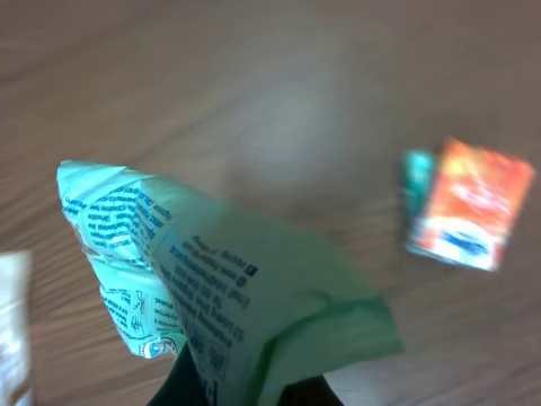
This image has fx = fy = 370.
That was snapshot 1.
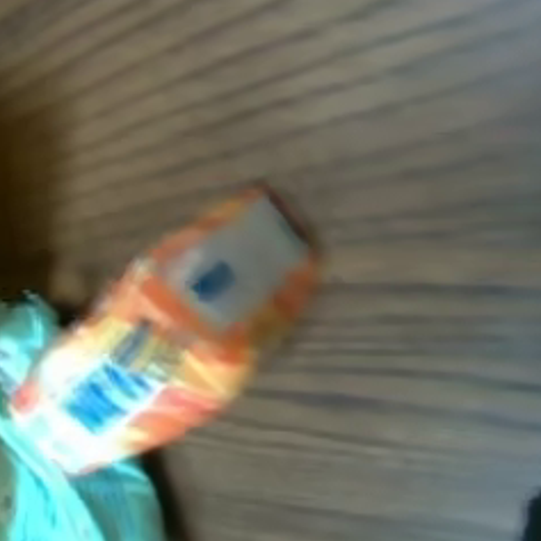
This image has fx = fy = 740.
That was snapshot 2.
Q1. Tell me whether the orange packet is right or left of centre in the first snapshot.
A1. right

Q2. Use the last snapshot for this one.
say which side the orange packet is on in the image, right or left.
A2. left

